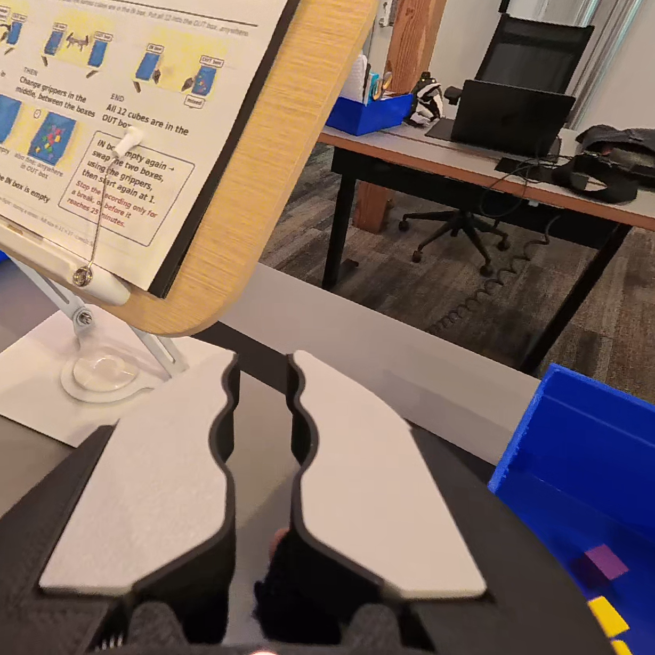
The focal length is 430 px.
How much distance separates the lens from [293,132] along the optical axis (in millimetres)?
232

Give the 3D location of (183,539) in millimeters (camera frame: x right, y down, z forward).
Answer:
(-24, 34, 63)

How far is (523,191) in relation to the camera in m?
1.43

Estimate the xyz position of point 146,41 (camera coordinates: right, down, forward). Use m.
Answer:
(-0.112, -0.167, 0.266)

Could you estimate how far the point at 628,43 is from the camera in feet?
11.87

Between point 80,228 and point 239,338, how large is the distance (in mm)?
239

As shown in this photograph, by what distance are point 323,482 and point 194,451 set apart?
2.7 centimetres

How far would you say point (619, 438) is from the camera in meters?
0.34

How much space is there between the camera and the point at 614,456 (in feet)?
1.13

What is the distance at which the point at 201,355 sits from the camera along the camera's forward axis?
1.426 feet

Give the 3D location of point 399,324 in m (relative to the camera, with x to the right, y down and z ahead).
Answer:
(0.078, 0.002, 0.535)

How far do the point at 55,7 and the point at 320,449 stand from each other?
1.200 ft

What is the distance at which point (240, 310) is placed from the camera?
0.51 m

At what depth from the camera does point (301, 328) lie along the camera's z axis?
0.50m

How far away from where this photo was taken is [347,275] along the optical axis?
2.53 meters
